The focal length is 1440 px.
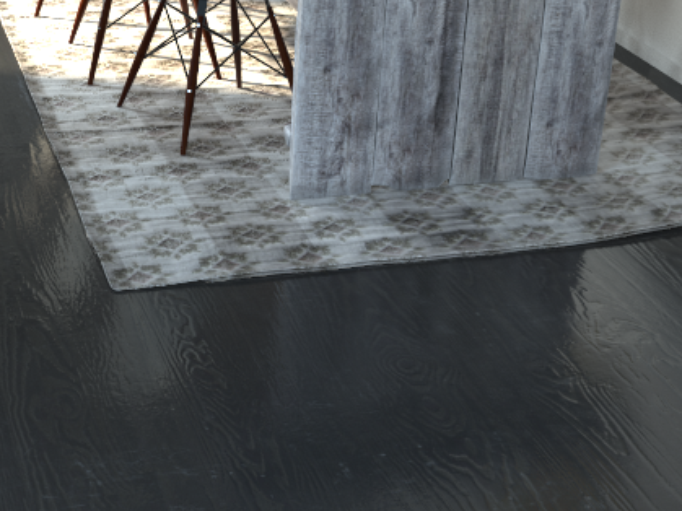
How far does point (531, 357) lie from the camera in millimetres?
2962

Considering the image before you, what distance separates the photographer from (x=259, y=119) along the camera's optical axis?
4.02m

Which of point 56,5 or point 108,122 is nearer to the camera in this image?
point 108,122

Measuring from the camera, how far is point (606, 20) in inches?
142

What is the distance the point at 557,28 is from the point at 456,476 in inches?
55.8

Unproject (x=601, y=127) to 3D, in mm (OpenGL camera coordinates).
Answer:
(675, 333, -3753)

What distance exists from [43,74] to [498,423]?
208 cm

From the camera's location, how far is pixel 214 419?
2680mm

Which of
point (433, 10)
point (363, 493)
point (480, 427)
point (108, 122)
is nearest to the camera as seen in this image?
point (363, 493)

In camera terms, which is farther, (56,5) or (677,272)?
(56,5)

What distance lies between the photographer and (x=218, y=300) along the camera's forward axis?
308 centimetres

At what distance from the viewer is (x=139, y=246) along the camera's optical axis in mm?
3265

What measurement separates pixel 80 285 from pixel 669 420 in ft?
4.09

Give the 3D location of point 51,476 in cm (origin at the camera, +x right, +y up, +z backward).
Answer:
(-50, -38, -249)

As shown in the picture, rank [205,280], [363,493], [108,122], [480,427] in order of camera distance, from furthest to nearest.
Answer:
[108,122] > [205,280] > [480,427] > [363,493]

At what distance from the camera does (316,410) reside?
8.95ft

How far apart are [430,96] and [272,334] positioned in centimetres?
87

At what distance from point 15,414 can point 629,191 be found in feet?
5.82

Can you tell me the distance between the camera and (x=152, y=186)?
3.57m

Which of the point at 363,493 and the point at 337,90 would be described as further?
the point at 337,90

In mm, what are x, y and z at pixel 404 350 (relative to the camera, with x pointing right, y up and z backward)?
(128, -191, -2948)

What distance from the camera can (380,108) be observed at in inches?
138

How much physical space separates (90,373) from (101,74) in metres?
1.67
